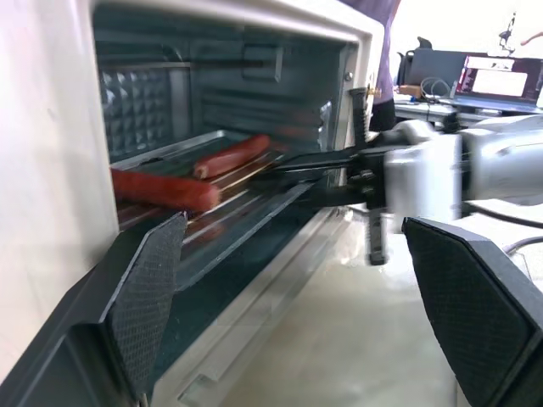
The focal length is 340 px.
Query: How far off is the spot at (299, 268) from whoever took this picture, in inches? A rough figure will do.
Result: 10 in.
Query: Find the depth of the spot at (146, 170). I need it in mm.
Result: 322 mm.
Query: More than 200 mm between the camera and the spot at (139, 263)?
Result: No.
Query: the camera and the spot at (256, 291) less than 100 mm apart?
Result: No.
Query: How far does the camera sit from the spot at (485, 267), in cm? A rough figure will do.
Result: 7 cm.
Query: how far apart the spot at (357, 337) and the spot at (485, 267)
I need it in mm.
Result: 183 mm.
